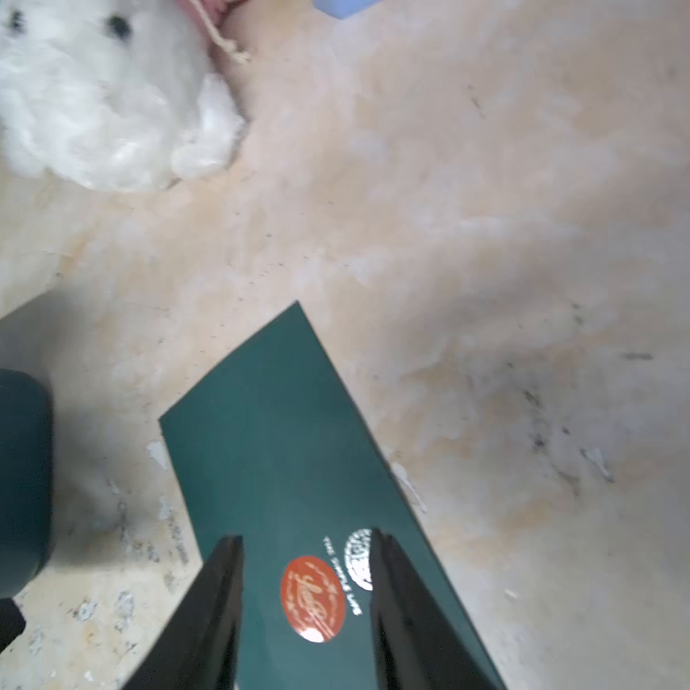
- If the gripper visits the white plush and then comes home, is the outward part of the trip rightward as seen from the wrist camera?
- No.
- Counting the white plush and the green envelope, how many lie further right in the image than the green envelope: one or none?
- None.
